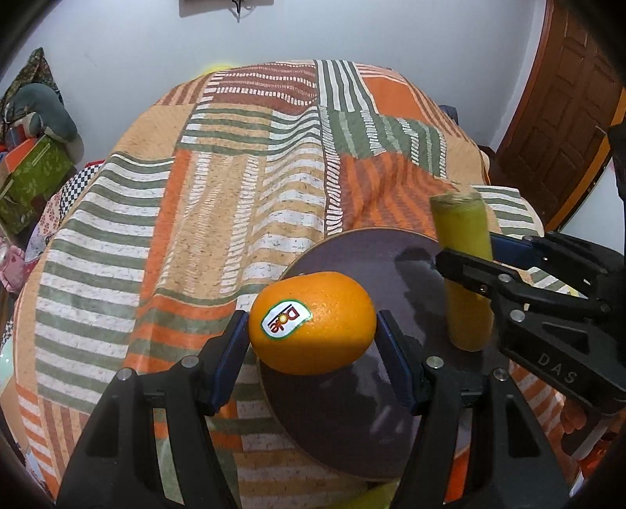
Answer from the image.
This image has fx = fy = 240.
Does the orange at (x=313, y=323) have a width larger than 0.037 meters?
Yes
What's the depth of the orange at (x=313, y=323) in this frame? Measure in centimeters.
8.9 centimeters
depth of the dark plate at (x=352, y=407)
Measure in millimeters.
129 millimeters
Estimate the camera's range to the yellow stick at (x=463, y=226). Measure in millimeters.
116 millimeters
